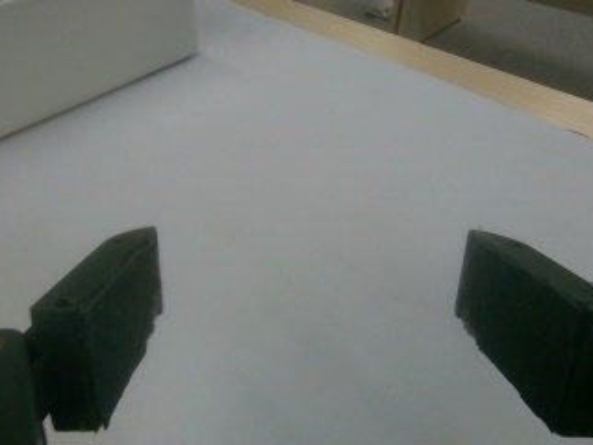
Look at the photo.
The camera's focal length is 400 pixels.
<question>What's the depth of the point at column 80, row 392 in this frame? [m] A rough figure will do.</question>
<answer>0.06 meters</answer>
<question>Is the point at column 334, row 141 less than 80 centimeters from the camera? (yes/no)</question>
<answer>yes</answer>
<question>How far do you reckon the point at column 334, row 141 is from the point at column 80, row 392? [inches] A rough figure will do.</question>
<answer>11 inches</answer>
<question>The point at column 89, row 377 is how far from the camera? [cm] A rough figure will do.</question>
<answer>6 centimeters</answer>
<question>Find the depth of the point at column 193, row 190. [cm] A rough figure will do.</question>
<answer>28 centimeters</answer>
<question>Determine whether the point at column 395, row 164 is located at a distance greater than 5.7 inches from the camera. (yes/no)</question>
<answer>yes</answer>
